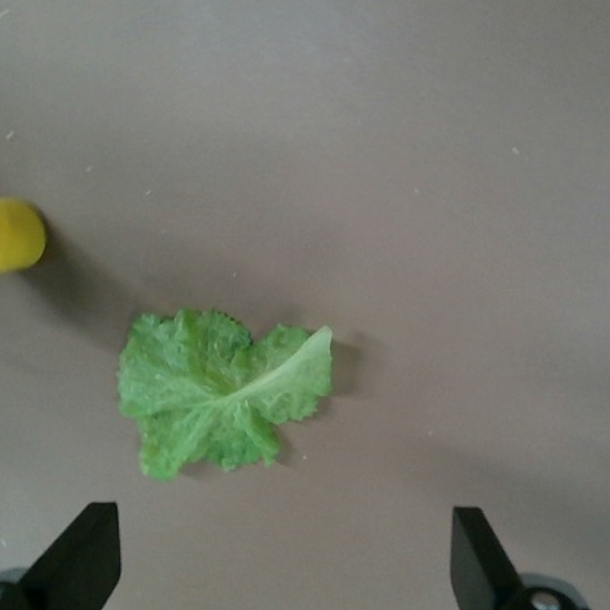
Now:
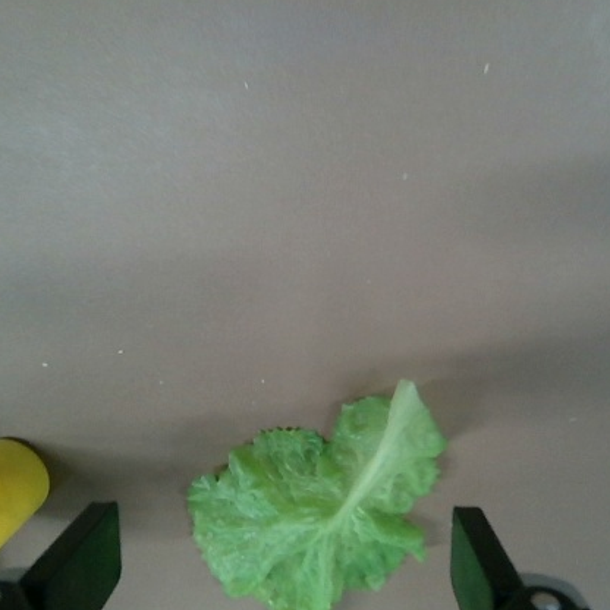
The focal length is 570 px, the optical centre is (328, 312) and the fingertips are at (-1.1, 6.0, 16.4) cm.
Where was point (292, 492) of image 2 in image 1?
[207, 364]
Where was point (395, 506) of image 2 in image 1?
[271, 415]
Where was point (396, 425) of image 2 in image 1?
[303, 354]
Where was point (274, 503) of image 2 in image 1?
[190, 363]
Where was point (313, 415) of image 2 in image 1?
[254, 320]
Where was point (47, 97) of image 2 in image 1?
out of view
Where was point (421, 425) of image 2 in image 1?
[320, 366]
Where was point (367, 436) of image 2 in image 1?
[281, 353]
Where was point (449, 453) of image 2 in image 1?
[331, 403]
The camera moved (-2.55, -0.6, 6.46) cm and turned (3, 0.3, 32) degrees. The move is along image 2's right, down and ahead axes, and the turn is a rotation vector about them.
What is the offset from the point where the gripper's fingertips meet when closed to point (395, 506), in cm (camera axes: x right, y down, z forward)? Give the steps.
In image 1: (271, 415)
Lens distortion: small
Corrected for the turn = (271, 415) rotated by (-3, -0.3, -32) degrees = (340, 460)
Shift in x = 340 - 395 = -55 px
Pixels from centre = 340 - 328 = 12 px
Depth = (focal length * move right - pixels from centre * move ahead) / shift = (570 * (-2.55) - 12 * 6.46) / (-55) = (-1453.5 - 77.52) / (-55) = -1531.02 / (-55) = 27.8 cm
Right of the camera = (x - centre x) * depth / focal length = (395 - 328) * 27.8 / 570 = 3.3 cm
Down from the camera = (y - centre y) * depth / focal length = (506 - 312) * 27.8 / 570 = 9.5 cm
From the fingertips = (right, down, depth) - fingertips = (3.3, 9.5, 27.8) - (-1.1, 6.0, 16.4) = (4.4, 3.5, 11.4) cm
Between the fingers? no
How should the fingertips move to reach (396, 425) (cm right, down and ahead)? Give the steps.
In image 1: (303, 354)
Lens distortion: small
Corrected for the turn = (303, 354) rotated by (-3, -0.3, -32) degrees = (334, 390)
Shift in x = 334 - 396 = -62 px
Pixels from centre = 334 - 328 = 6 px
Depth = (focal length * move right - pixels from centre * move ahead) / shift = (570 * (-2.55) - 6 * 6.46) / (-62) = (-1453.5 - 38.76) / (-62) = -1492.26 / (-62) = 24.1 cm
Right of the camera = (x - centre x) * depth / focal length = (396 - 328) * 24.1 / 570 = 2.9 cm
Down from the camera = (y - centre y) * depth / focal length = (425 - 312) * 24.1 / 570 = 4.8 cm
From the fingertips = (right, down, depth) - fingertips = (2.9, 4.8, 24.1) - (-1.1, 6.0, 16.4) = (4.0, -1.2, 7.7) cm
Between the fingers? no
